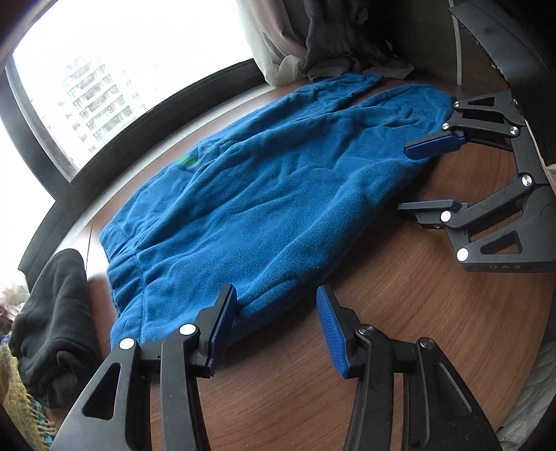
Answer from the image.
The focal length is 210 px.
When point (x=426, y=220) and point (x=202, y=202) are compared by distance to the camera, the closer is point (x=426, y=220).
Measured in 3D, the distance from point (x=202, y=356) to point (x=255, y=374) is 5.8 centimetres.
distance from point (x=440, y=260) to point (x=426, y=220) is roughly 3.7 centimetres
